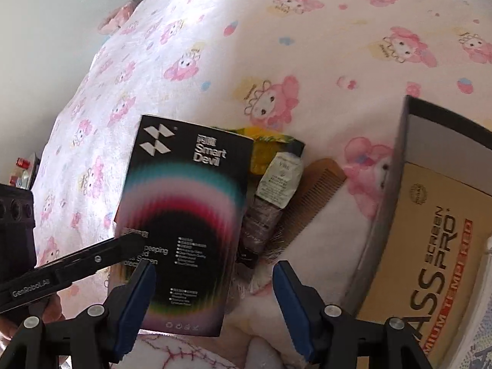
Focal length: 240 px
the small sachet width, estimated	3.2 centimetres
the small sachet located at (x=279, y=182) → the wooden comb located at (x=312, y=193) length	3.4 centimetres
the small sachet longest dimension	13.5 centimetres
range to the wooden comb	21.1 centimetres
